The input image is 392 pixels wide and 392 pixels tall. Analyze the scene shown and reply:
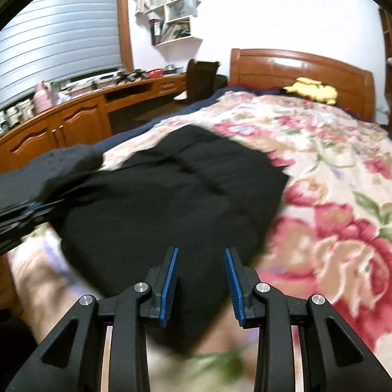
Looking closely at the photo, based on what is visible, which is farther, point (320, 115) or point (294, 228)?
point (320, 115)

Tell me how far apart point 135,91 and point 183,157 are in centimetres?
137.9

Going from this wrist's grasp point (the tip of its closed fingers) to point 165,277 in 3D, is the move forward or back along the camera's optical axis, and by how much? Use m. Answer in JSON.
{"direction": "back", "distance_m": 0.039}

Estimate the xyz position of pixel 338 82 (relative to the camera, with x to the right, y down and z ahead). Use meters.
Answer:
(1.152, -0.959, 0.992)

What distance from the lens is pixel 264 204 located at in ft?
0.78

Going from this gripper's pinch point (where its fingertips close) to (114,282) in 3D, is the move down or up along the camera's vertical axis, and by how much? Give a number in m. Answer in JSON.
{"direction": "down", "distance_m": 0.030}

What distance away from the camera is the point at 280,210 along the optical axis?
0.876 ft

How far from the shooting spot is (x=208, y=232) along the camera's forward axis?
0.19m

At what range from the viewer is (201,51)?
158.4 cm

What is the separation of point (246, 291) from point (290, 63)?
5.886ft

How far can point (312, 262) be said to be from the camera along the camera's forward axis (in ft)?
0.60

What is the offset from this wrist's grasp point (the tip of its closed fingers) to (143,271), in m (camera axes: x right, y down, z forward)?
(-0.051, 0.022, 0.024)

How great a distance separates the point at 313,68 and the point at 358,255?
64.91 inches

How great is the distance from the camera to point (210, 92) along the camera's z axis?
137.5 centimetres

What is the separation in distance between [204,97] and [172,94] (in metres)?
0.45

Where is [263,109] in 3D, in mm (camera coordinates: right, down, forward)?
(368, -486, 923)

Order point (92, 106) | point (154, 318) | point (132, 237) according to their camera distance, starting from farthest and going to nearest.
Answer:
point (92, 106) > point (132, 237) > point (154, 318)

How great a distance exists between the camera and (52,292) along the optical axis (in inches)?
6.33

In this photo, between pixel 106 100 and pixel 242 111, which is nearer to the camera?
pixel 242 111

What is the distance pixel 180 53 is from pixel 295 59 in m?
1.26

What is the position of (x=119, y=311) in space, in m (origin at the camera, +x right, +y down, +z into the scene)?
(-0.031, 0.045, 0.060)

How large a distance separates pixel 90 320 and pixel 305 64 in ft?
6.03

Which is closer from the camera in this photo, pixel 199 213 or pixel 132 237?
pixel 132 237

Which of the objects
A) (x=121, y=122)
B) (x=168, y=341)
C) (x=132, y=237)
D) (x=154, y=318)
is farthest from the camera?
(x=121, y=122)

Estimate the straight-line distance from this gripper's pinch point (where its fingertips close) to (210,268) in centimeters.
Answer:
4.3

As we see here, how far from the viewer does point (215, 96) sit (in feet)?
4.35

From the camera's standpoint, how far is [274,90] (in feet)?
3.94
